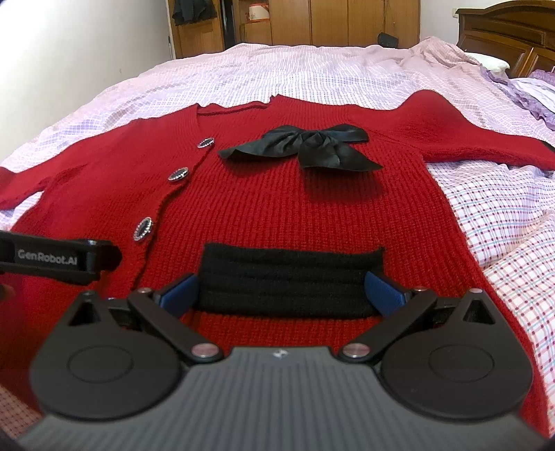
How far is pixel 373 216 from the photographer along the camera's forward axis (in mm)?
168

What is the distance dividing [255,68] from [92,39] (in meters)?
2.13

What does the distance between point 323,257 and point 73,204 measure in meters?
0.27

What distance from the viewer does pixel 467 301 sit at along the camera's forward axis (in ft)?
0.23

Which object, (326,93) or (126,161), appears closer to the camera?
(126,161)

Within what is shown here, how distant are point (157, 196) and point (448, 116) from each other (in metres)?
0.34

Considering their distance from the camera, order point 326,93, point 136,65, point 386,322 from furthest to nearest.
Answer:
1. point 136,65
2. point 326,93
3. point 386,322

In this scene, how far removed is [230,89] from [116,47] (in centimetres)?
244.3

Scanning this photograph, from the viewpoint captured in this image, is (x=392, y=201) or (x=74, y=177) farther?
(x=74, y=177)

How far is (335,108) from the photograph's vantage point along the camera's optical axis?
1.164 ft

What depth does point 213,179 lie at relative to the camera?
22.2 centimetres

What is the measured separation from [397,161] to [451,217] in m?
0.08

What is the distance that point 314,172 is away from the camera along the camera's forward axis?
0.694 ft

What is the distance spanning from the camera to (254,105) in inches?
15.00

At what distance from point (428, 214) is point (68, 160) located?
496 mm

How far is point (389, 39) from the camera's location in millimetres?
2019

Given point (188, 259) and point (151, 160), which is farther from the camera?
point (151, 160)

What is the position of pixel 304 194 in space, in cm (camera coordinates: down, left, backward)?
(-1.6, -1.7, -19.3)

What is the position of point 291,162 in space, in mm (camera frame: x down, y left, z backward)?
(-47, -10, -227)

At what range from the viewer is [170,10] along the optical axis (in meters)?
2.33

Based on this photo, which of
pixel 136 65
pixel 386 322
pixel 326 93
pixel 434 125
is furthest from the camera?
pixel 136 65

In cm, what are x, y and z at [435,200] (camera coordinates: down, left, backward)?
(-1.1, -11.5, -16.8)

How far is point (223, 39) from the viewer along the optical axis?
98.74 inches
